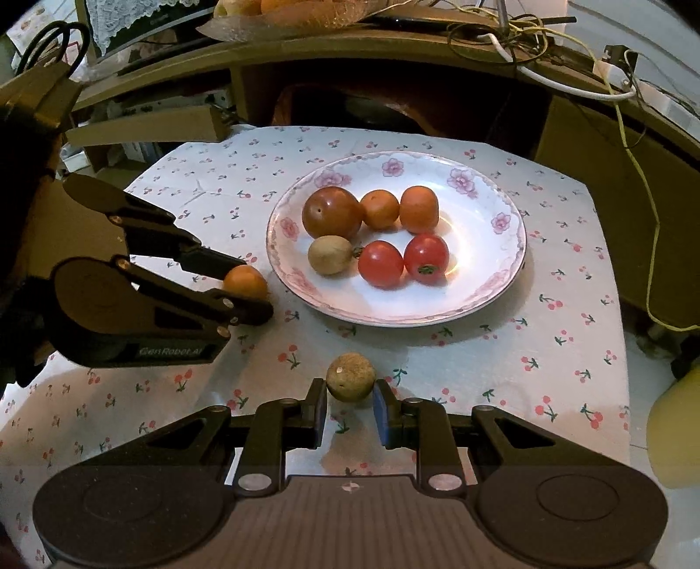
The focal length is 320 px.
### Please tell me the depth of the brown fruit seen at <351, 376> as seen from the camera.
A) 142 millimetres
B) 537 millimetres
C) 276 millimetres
A

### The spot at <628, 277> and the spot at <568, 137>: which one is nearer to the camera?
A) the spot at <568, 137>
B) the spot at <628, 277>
A

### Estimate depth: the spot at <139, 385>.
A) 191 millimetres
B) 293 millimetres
A

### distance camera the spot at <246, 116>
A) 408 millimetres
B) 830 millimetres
A

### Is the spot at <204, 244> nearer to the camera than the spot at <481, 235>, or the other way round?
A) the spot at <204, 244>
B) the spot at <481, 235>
B

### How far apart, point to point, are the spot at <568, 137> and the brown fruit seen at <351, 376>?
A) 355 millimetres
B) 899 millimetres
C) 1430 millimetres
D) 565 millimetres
A

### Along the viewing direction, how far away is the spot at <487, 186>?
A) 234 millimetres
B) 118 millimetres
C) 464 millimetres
A

